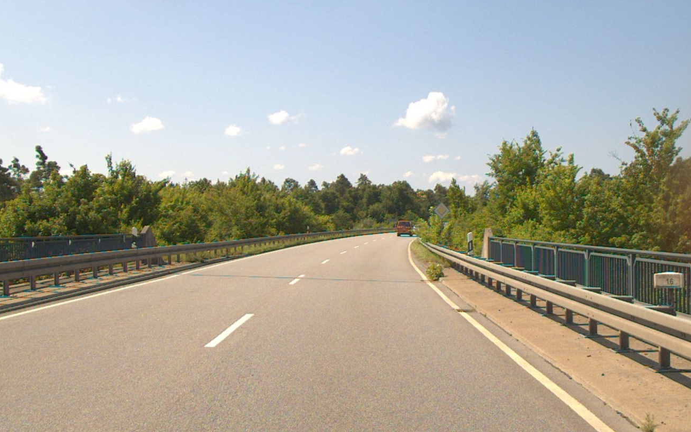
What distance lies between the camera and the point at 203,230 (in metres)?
51.2

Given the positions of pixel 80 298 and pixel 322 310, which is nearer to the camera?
pixel 322 310

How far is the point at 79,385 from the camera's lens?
27.0 feet

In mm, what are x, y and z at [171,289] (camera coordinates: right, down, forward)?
(-4111, 1663, 20420)

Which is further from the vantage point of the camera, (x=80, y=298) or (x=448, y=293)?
(x=448, y=293)

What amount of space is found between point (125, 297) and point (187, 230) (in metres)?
33.2

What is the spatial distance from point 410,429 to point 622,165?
27.1m

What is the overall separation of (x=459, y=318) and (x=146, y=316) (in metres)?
5.23

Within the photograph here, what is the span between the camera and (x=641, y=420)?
6.80 metres

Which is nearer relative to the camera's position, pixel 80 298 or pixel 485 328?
pixel 485 328

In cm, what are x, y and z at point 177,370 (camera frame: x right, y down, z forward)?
(-175, 154, 899)

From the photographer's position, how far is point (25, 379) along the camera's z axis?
842 centimetres

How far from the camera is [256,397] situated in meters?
7.65

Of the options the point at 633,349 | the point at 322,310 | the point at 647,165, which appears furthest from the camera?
the point at 647,165

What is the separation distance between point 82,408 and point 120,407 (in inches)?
12.4

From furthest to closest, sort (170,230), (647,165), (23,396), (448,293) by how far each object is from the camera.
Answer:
(170,230), (647,165), (448,293), (23,396)

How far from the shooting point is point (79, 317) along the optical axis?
13848 millimetres

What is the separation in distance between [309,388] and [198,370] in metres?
1.48

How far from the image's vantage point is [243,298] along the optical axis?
18.1 metres

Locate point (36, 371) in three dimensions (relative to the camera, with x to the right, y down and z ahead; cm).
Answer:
(-320, 154, 895)

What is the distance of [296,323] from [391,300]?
4.74 metres

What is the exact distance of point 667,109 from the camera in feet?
101

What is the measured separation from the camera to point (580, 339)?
11033mm
